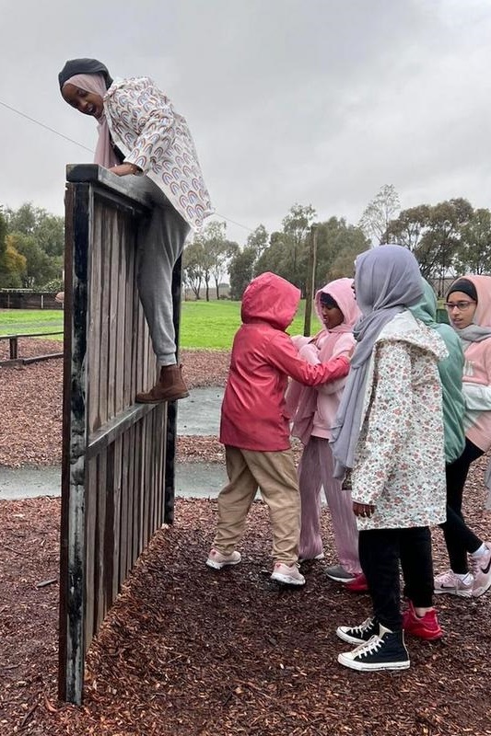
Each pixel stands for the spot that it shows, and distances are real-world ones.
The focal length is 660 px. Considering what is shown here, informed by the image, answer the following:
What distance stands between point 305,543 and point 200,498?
64.9 inches

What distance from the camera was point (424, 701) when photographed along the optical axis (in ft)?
8.96

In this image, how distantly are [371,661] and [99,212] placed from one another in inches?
88.8

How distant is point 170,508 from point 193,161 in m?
2.45

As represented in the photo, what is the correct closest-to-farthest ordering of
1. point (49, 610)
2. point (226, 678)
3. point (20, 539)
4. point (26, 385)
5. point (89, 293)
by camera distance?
point (89, 293), point (226, 678), point (49, 610), point (20, 539), point (26, 385)

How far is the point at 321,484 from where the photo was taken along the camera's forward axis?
3.98 metres

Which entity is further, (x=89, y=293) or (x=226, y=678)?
(x=226, y=678)

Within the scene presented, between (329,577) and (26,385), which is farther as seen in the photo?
(26,385)

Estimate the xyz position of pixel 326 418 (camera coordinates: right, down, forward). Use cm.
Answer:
(46, 29, 376)

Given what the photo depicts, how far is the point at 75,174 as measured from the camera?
237cm

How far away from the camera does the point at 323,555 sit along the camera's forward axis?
4270 mm

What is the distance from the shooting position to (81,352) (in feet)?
7.86

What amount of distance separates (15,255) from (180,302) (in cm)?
6509

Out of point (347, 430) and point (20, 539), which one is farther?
point (20, 539)

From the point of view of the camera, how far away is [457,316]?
3.73 m

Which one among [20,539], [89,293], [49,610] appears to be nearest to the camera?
[89,293]

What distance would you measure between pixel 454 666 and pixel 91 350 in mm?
2163

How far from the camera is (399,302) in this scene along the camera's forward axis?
2.89 meters

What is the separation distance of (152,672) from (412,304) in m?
1.94

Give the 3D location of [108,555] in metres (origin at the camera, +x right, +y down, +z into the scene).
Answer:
(-0.64, 0.87, 3.06)

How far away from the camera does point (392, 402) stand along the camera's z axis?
2746mm

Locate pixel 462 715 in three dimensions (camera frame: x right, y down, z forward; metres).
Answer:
(0.87, 1.40, 2.66)

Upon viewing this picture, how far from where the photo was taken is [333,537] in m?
4.73
